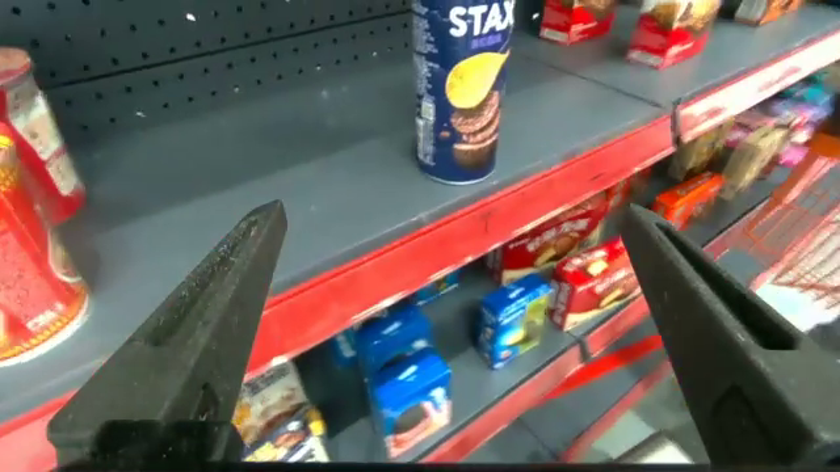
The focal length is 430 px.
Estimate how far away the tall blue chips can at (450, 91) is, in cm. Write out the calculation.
Physical span ≈ 5.9 cm
Opposite edges: (416, 91), (503, 91)
Apparent span = 503 − 416 = 87 px
Depth = focal length × physical span ÷ apparent span = 430 × 5.9 ÷ 87 = 29.2 cm
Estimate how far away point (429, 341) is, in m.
0.567
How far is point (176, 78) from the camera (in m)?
0.408
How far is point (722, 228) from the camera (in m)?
0.916
